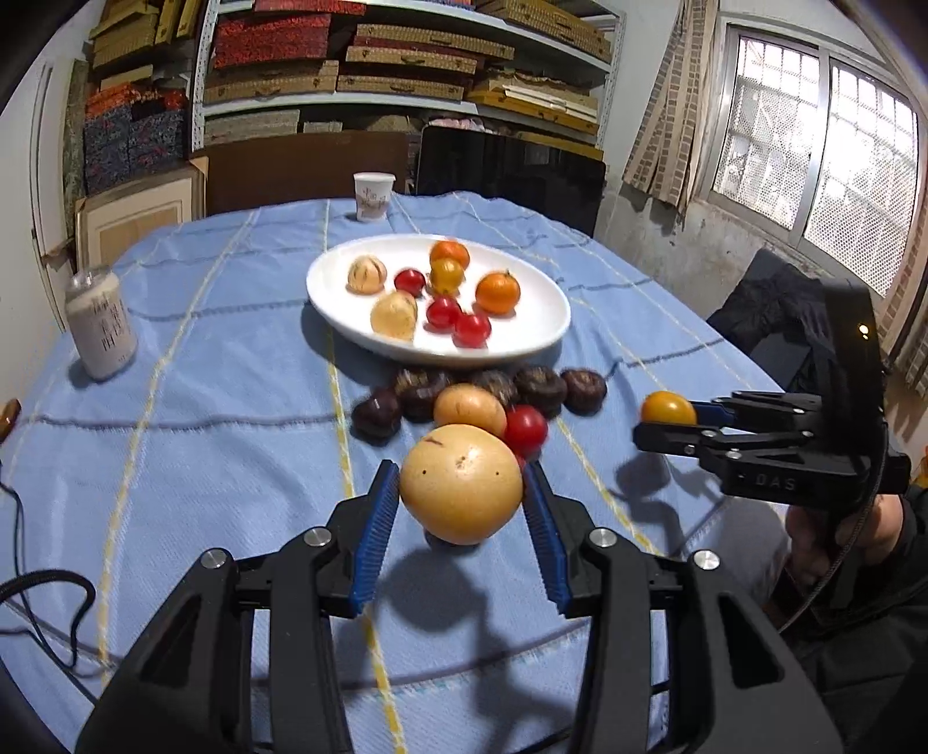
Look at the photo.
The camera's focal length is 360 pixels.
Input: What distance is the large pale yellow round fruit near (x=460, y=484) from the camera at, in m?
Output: 0.106 m
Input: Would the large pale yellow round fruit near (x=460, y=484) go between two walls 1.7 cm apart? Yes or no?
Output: no
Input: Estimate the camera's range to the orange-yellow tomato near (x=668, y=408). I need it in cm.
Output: 18.8 cm
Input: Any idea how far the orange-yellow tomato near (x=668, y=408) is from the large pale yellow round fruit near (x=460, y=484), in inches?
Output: 5.9 in
